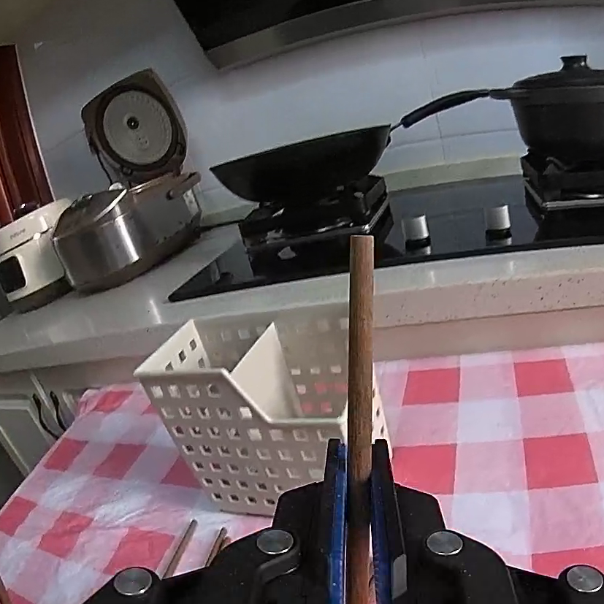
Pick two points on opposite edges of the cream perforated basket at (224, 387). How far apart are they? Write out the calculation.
Real size ≈ 15.7 cm
Opposite edges: (238, 316), (261, 514)
Size in pixels = √((261 − 238)² + (514 − 316)²) = 199 px
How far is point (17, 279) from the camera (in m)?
0.843
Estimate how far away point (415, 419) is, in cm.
41.0
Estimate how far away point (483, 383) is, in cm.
43.2
